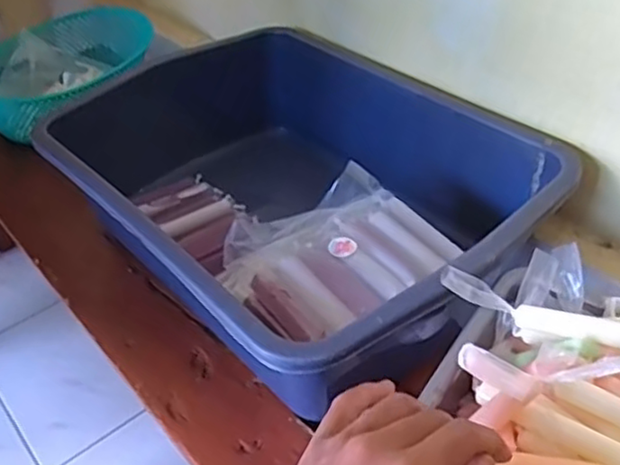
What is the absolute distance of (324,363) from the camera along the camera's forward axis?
18.19 inches

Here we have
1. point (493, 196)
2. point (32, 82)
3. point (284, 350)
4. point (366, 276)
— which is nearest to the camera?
point (284, 350)

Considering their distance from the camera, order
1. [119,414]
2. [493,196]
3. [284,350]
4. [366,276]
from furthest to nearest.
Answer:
1. [119,414]
2. [493,196]
3. [366,276]
4. [284,350]

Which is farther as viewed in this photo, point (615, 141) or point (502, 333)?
point (615, 141)

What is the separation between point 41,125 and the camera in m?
0.727

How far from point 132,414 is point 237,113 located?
0.453 meters

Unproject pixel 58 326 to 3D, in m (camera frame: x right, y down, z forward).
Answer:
(-0.408, 0.153, 1.075)

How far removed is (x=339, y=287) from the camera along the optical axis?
560mm

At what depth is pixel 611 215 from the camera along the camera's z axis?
649mm

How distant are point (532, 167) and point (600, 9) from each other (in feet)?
0.505

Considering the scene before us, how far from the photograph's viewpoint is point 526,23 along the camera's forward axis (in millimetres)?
635

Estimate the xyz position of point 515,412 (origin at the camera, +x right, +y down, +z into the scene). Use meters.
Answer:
(0.129, 0.113, 0.418)

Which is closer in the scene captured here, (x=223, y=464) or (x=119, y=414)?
(x=223, y=464)

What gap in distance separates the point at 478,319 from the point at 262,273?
184 mm

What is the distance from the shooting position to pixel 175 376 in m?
0.639

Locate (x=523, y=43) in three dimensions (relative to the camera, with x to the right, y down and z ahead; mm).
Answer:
(209, -185, 651)

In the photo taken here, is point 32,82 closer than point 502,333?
No

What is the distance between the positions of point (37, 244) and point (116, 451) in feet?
1.000

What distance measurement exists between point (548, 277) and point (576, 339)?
0.069m

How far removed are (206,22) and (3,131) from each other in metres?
0.377

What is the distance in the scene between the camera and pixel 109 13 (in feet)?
3.785

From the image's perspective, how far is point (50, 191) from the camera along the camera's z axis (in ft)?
2.991

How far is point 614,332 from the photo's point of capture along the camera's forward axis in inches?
17.73
